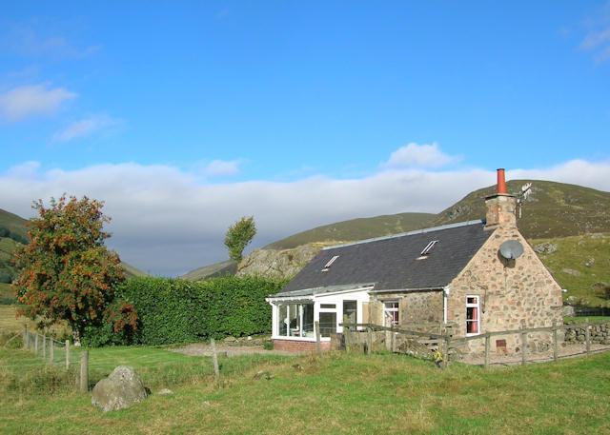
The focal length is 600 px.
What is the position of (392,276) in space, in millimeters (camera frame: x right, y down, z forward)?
(4159, 2818, 28500)

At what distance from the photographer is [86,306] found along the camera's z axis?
31.3 m

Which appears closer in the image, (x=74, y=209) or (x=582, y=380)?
(x=582, y=380)

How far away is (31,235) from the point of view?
30.6 metres

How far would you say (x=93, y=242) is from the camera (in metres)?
32.5

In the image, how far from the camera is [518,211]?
27781mm

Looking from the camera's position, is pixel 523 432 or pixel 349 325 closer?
pixel 523 432

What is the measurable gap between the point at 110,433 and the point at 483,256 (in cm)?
1786

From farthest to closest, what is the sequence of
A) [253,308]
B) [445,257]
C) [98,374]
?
[253,308]
[445,257]
[98,374]

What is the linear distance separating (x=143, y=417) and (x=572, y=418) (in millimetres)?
9006

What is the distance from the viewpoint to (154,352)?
94.5ft

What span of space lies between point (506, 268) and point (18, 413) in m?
19.6

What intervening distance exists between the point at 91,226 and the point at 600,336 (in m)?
26.0

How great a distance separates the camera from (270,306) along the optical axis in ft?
125

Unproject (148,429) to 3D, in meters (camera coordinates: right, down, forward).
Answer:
(-3.21, 4.35, 12.22)

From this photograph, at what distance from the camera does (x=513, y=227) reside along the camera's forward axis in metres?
26.3

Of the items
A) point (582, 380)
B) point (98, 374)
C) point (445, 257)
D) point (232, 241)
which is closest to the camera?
point (582, 380)

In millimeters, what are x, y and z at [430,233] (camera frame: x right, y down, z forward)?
(6396, 827, 30500)

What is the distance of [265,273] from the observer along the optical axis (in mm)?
55750

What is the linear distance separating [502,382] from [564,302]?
36.8 m

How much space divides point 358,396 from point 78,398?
23.6ft

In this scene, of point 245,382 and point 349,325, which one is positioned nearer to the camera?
point 245,382

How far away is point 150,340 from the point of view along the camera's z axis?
110ft
